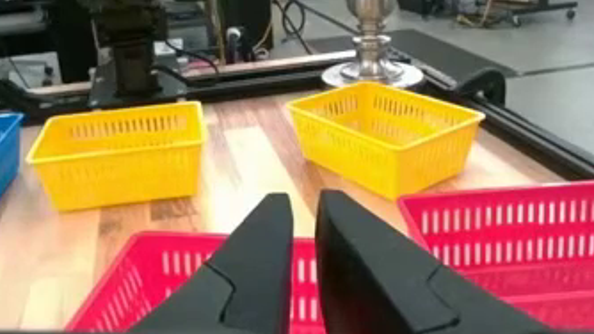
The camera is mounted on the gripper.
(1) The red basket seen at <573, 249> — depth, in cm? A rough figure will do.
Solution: Around 38 cm.
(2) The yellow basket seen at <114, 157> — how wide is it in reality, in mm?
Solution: It's about 142 mm across.
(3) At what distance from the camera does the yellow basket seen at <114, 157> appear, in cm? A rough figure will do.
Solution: Close to 50 cm.
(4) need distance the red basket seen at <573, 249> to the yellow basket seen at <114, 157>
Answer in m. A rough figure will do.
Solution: Close to 0.36 m.
